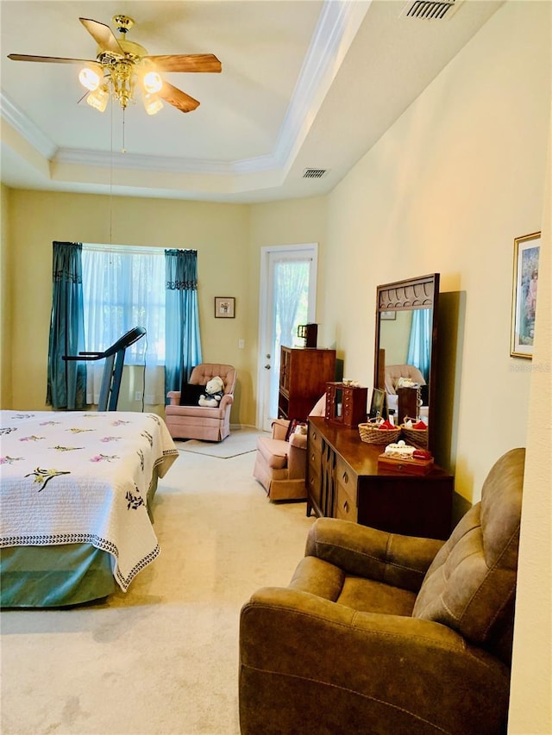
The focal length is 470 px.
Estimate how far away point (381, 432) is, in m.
2.684
